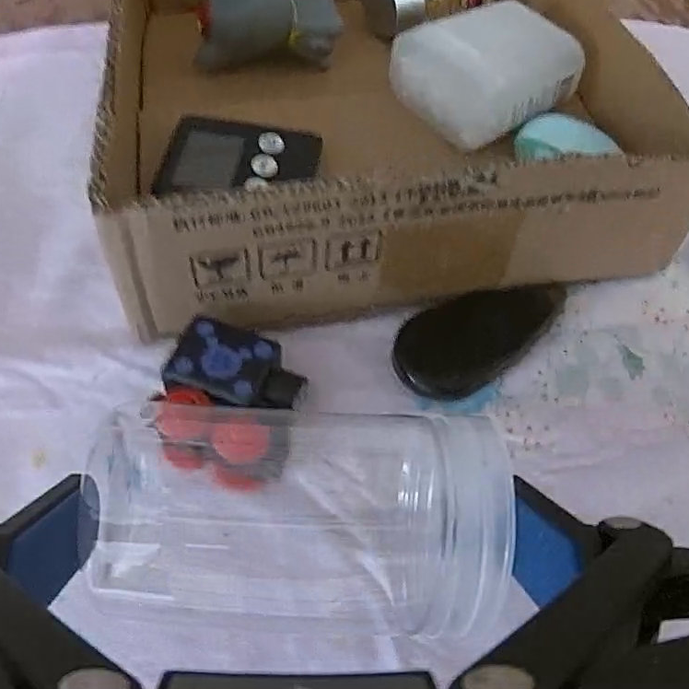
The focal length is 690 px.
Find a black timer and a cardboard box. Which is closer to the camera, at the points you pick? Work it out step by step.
Black timer: pixel (235, 153), depth ≈ 30.0 cm
Cardboard box: pixel (397, 247), depth ≈ 24.8 cm
Depths: 24.8 < 30.0
Answer: cardboard box
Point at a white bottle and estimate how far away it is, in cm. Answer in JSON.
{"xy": [485, 74], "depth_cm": 28.8}
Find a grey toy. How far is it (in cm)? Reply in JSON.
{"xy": [269, 15], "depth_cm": 32.3}
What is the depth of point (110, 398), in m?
0.257
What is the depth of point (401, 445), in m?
0.137
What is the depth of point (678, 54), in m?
0.419
